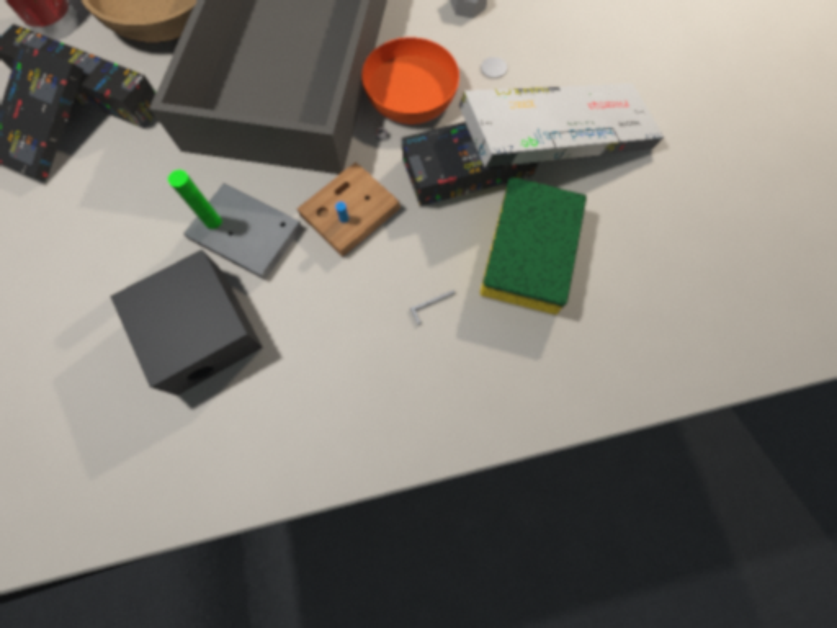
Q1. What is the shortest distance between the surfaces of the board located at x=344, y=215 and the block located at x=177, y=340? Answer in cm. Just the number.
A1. 7.6

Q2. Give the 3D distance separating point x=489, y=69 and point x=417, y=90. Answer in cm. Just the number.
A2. 7.4

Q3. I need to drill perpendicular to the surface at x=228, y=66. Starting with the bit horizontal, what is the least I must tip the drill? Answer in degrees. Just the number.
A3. 89

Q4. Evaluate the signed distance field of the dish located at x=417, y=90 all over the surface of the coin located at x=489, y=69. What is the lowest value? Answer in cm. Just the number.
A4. 3.1

